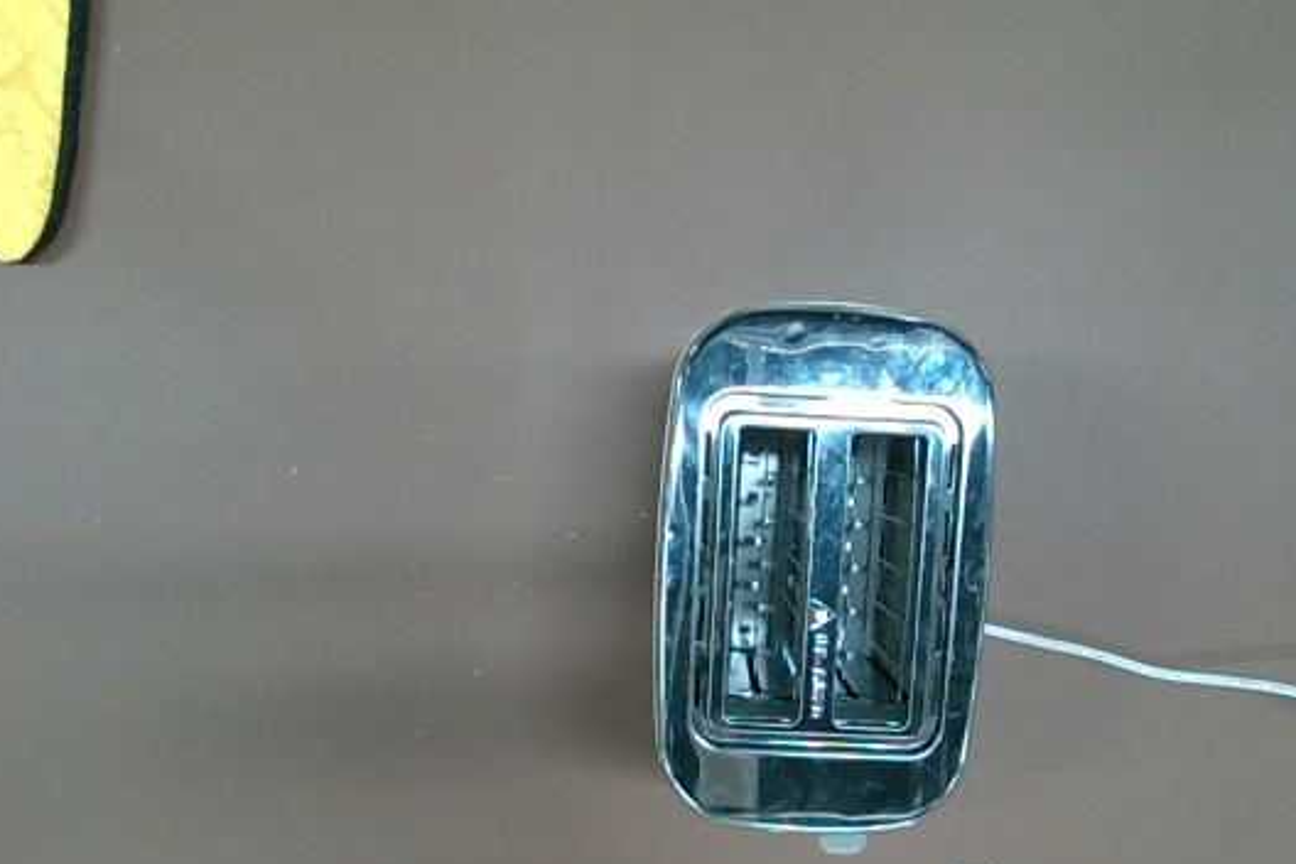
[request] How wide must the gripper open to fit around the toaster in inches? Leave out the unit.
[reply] 6.1
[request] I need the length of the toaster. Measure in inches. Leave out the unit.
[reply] 9.9
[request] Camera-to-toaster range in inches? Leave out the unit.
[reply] 17.8
